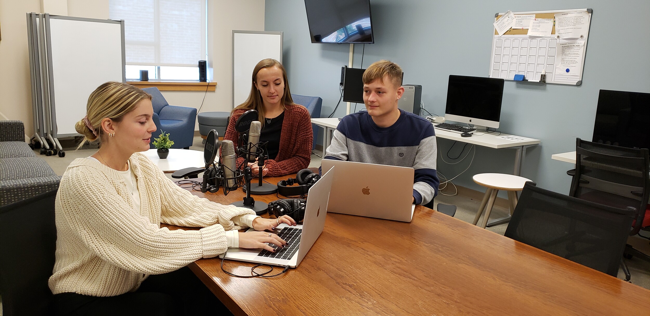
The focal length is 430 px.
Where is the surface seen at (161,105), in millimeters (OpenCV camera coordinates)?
(-2140, -686, 5641)

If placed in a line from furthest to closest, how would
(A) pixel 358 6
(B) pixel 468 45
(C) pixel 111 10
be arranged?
(C) pixel 111 10, (A) pixel 358 6, (B) pixel 468 45

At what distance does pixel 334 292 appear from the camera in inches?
42.7

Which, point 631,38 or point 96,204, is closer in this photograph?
point 96,204

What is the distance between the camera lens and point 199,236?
126 centimetres

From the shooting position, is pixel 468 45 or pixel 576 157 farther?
pixel 468 45

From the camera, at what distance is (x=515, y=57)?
3.71 m

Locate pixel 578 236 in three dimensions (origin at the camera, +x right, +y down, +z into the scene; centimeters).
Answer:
(83, 26, 142)

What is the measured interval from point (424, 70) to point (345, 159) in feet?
9.09

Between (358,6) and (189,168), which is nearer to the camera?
(189,168)

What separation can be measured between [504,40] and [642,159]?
1738 millimetres

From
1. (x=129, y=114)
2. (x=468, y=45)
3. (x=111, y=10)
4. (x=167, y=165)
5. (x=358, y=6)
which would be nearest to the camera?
(x=129, y=114)

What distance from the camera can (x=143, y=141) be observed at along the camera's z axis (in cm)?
133

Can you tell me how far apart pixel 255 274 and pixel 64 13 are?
5.53m

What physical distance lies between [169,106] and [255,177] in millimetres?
4080

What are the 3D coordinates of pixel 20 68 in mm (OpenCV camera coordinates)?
(-3729, -1091, 5285)

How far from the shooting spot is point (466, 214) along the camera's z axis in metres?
3.72

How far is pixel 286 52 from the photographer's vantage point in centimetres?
668

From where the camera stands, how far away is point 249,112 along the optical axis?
1592 mm

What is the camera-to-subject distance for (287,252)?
4.15ft

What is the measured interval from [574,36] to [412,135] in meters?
2.24

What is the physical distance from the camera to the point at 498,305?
41.8 inches

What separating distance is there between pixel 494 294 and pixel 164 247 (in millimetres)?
884
